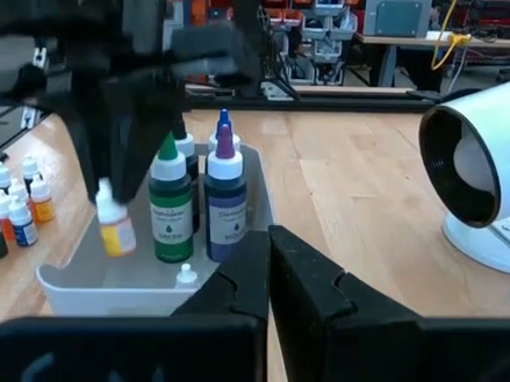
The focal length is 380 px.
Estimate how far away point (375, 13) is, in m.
2.110
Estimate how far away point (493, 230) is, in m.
0.361
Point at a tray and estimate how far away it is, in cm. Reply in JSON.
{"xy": [103, 293], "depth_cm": 19.3}
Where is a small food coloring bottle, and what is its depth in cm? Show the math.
Position in the image: (116, 229)
Edges: (102, 179), (123, 254)
Span in the image = √((123 − 102)² + (254 − 179)²) = 78 px
Physical span ≈ 4.9 cm
Depth = focal length × physical span / span in the image = 380 × 4.9 / 78 = 23.9 cm
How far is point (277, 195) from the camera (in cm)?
44.1
